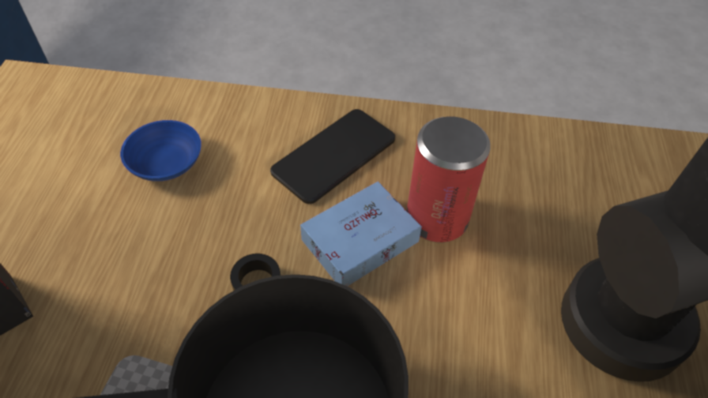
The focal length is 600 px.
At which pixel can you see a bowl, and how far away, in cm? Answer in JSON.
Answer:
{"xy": [160, 150], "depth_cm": 68.4}

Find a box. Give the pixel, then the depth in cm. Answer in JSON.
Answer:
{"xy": [359, 234], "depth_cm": 58.9}

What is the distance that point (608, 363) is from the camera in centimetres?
52.1

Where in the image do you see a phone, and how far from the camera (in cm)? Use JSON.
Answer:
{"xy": [332, 155], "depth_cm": 67.8}

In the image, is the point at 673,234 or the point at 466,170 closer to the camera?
the point at 673,234

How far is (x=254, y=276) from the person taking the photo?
0.590 meters

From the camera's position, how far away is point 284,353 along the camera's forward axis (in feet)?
1.756

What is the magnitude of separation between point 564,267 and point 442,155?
18.6 cm

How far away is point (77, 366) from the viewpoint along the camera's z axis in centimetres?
53.1

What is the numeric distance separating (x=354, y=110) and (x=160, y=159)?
0.232 meters

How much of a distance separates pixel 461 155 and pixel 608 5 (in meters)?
1.836

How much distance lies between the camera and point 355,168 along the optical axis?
2.197 feet

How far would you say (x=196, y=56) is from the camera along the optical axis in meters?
1.864

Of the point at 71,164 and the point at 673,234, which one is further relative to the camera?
the point at 71,164

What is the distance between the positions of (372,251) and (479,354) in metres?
0.135

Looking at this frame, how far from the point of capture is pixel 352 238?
585 mm

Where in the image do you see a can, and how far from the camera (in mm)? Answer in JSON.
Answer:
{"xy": [446, 176], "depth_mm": 532}

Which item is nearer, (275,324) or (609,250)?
(609,250)

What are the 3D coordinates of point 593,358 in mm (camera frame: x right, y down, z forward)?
(211, 141, 530)

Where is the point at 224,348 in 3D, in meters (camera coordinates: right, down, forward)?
(-0.109, 0.127, 0.510)

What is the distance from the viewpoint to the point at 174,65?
183.4 centimetres
